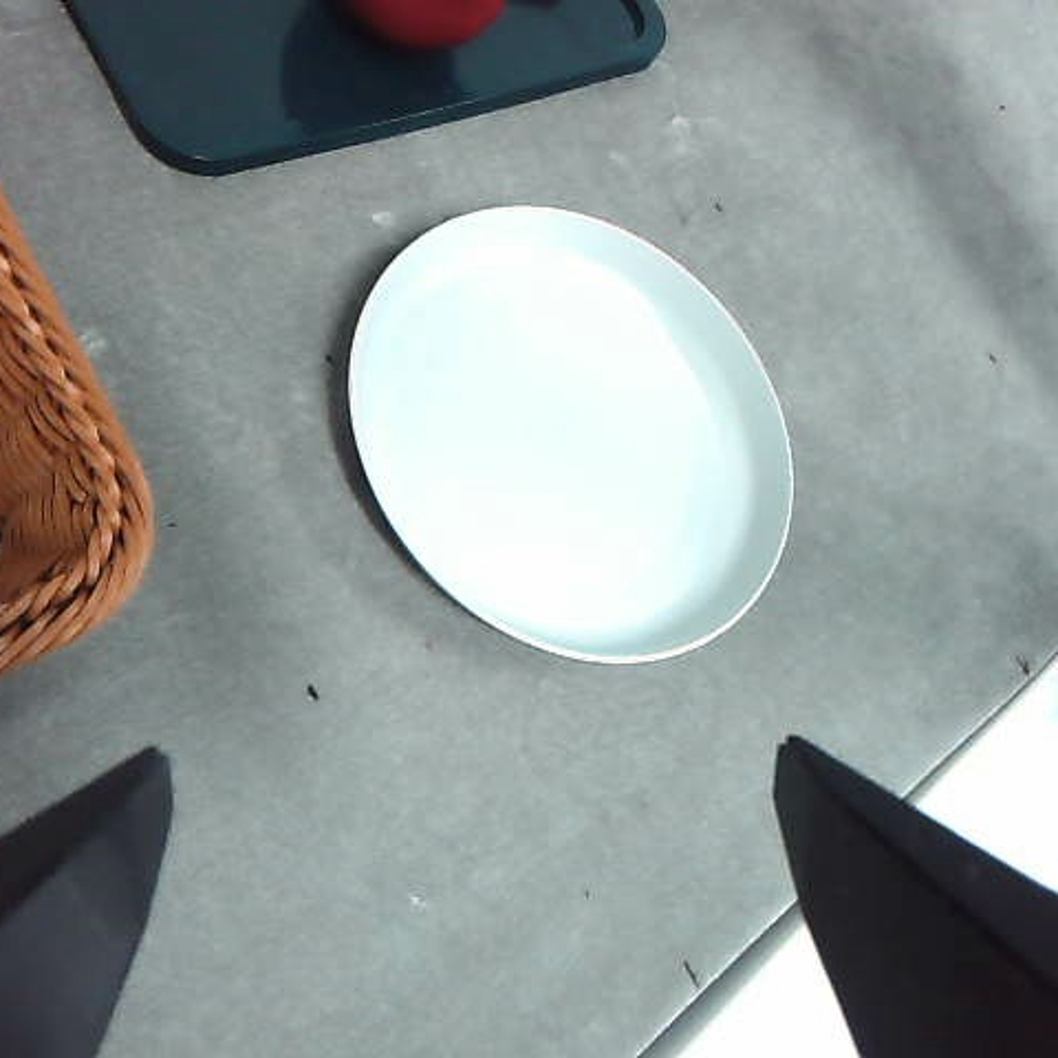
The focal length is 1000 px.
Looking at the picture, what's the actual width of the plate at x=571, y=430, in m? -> About 0.188 m.
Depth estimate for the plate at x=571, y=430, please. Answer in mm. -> About 395 mm.
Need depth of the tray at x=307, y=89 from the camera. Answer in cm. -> About 40.1 cm.
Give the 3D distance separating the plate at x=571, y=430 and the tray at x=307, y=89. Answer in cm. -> About 17.3 cm.
